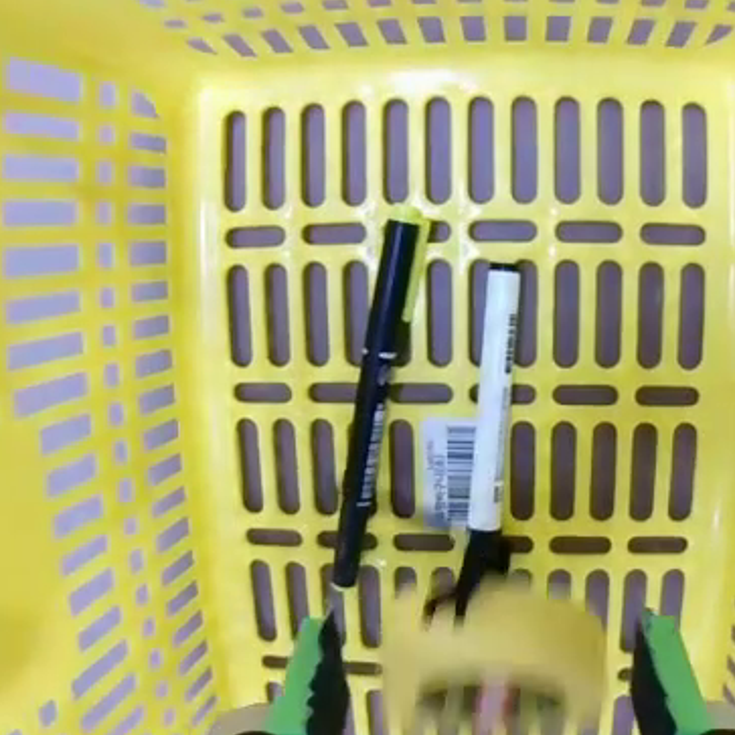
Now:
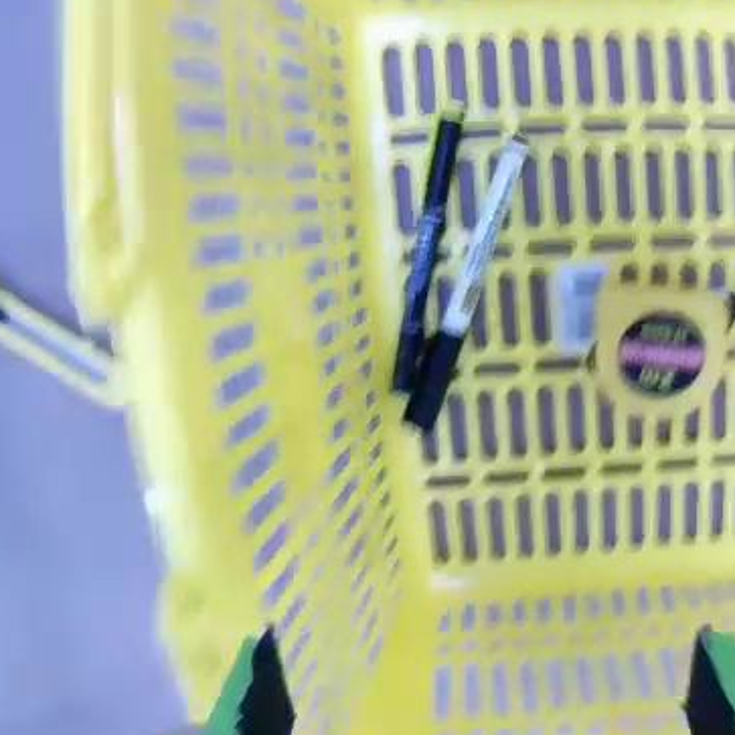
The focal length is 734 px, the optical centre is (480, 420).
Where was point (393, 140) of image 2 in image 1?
[229, 238]
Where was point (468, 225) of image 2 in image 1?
[316, 360]
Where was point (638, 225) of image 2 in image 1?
[541, 369]
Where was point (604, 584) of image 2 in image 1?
out of view
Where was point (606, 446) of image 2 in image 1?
hidden
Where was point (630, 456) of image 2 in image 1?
hidden
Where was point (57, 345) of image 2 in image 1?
out of view
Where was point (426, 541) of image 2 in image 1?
hidden
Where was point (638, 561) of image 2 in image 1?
out of view
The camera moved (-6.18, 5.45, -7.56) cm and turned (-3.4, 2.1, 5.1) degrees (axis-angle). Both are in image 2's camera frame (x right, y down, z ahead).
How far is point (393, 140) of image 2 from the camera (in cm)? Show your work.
Same point in image 1: (229, 238)
Lens distortion: too large to triangulate
Depth ≈ 30.3 cm
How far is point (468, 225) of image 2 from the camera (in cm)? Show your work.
Same point in image 1: (316, 360)
Lens distortion: small
Corrected for the turn = (316, 360) rotated by (3.4, -2.1, -5.1) degrees = (280, 331)
Parallax in x = 280 − 468 = -188 px
Pixels from centre = 280 − 480 = -200 px
Depth = (focal length × move right − pixels from centre × move ahead) ÷ parallax = (734 × (-6.18) − (-200) × (-7.56)) ÷ (-188) = (-4536.12 − 1512) ÷ (-188) = -6048.12 ÷ (-188) = 32.2 cm
